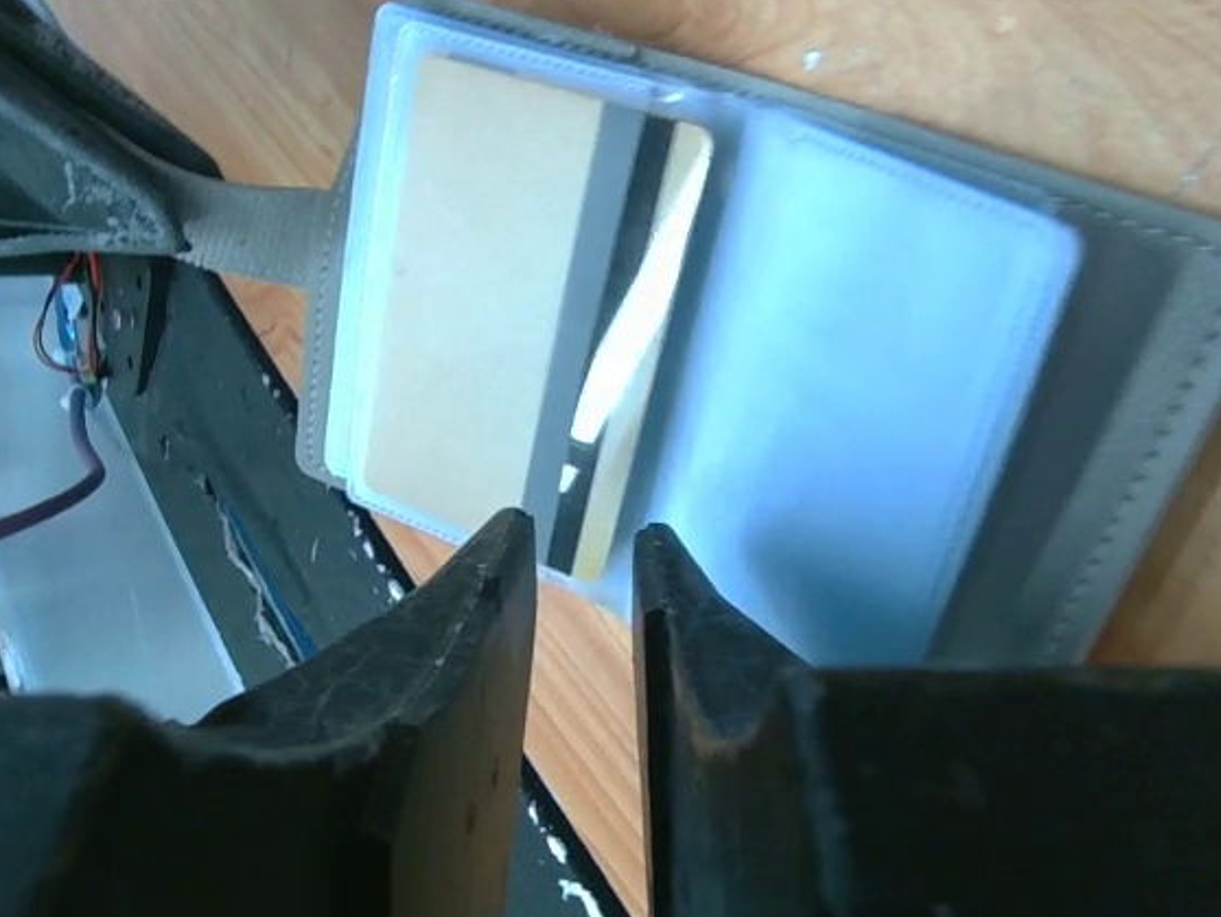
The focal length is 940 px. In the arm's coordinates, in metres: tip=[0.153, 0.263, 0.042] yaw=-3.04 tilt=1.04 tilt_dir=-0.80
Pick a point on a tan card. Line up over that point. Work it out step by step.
Tan card: at (489, 316)
Spot straight below the gripper: (708, 502)
Offset right in the picture ≈ -0.029 m
Offset up in the picture ≈ 0.034 m
Picture right, in the arm's axes = (cos(yaw), sin(yaw)) = (cos(-3.04), sin(-3.04)) = (-0.995, -0.101)
Picture up, in the arm's axes = (-sin(yaw), cos(yaw)) = (0.101, -0.995)
Move = offset right × picture right + offset up × picture up = -0.029 × (-0.995, -0.101) + 0.034 × (0.101, -0.995) = (0.032, -0.031) m
Target = tip + move = (0.153, 0.263) + (0.032, -0.031) = (0.185, 0.232) m
Distance to move = √(0.032² + (-0.031)²) = 0.045 m
Lined up already (within 0.02 m)? 0.045 ≥ 0.02, so no
